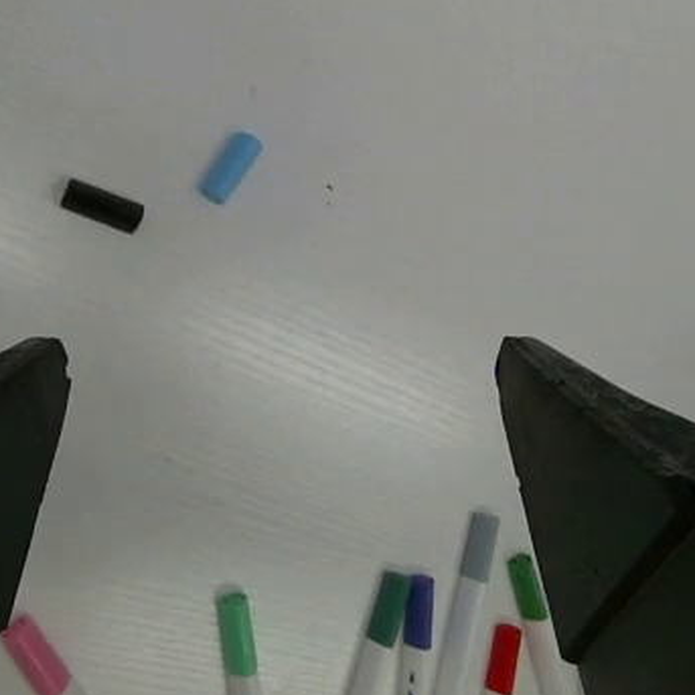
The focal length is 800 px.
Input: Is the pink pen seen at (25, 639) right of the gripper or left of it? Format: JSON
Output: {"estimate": "left"}
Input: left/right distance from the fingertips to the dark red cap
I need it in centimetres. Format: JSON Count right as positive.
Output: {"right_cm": 9.7}
